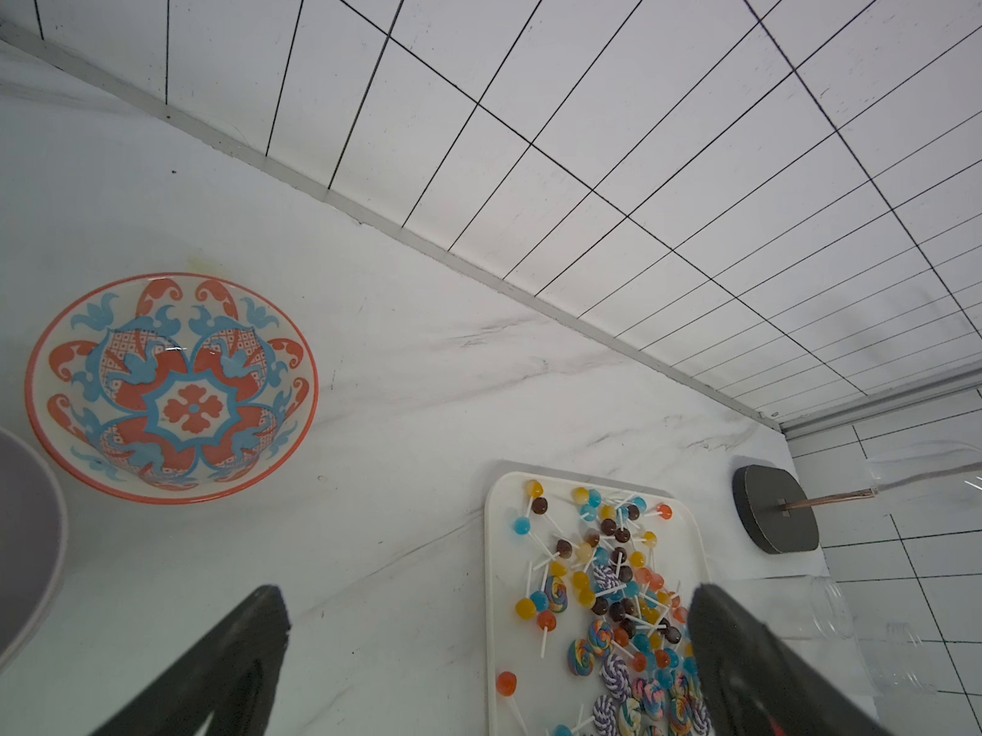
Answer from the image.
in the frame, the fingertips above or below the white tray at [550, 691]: above
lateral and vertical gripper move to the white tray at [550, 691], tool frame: right: 2.1 in; down: 10.2 in
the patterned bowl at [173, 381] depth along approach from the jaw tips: 5.9 in
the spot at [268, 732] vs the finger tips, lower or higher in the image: lower
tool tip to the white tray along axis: 4.5 in
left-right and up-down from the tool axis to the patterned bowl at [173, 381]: left: 7.0 in; down: 1.0 in
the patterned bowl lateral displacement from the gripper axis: left: 7.0 in
